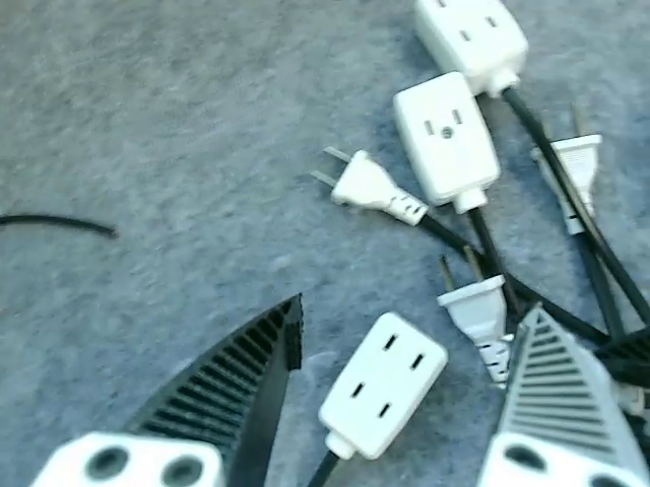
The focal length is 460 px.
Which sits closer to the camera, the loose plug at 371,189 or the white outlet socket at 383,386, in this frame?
The white outlet socket is in front.
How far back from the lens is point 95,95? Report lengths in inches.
Its depth is about 10.0 inches.
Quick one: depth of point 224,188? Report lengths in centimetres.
22.2 centimetres.
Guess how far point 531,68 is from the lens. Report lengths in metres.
Somewhere near 0.211 metres.
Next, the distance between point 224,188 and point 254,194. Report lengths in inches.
Roughly 0.6 inches in a straight line.
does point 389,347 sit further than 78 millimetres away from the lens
yes
